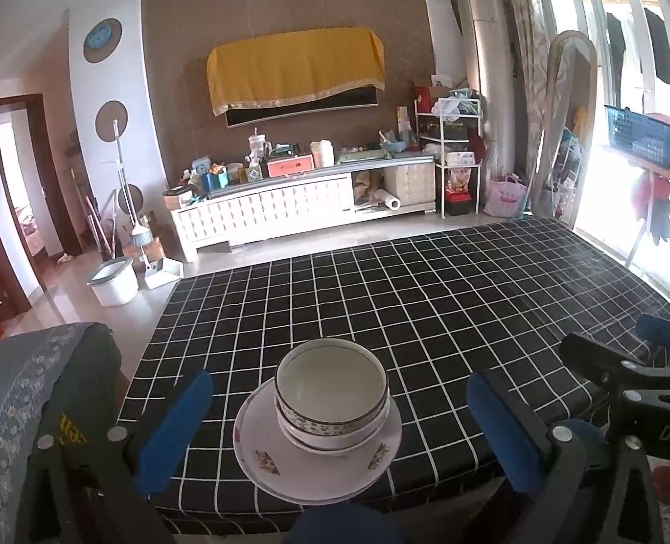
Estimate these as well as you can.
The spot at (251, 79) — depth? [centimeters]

157.4 centimeters.

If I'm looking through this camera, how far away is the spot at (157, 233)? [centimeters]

183.5 centimeters.

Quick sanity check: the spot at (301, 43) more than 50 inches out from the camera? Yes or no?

Yes.

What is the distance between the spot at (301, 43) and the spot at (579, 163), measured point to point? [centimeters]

244.0 centimeters.

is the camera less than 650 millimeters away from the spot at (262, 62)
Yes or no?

No.

